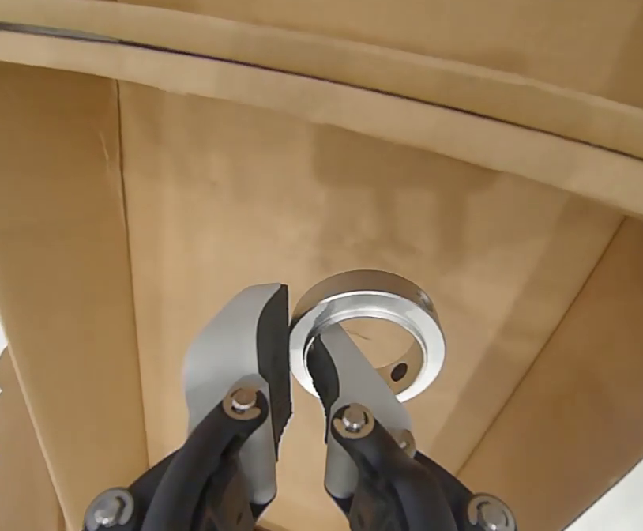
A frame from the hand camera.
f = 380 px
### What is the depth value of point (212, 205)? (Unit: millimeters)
Approximately 174 millimeters.

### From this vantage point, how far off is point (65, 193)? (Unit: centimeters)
Approximately 16.0 centimeters.

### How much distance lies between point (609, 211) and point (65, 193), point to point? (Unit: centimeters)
Approximately 20.9 centimeters.

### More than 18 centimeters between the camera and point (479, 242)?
No.

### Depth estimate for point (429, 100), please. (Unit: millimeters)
Approximately 80 millimeters.

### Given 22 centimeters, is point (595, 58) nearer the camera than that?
Yes.

